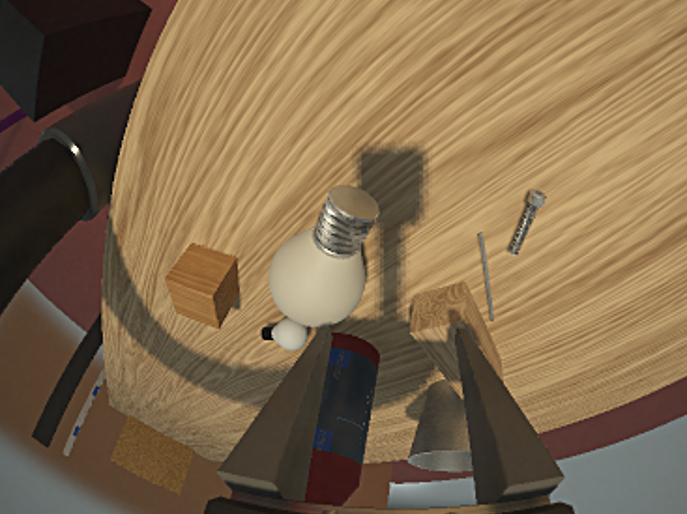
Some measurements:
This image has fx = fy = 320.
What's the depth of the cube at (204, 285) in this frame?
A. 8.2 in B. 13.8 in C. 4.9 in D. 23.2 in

A

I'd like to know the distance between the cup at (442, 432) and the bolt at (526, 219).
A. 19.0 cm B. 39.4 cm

A

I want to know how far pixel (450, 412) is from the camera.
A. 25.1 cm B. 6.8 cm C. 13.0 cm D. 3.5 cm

A

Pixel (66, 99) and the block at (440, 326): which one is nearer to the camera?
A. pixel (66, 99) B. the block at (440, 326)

B

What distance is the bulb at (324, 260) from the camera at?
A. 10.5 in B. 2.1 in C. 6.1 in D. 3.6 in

C

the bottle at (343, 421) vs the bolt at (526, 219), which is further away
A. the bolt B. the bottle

B

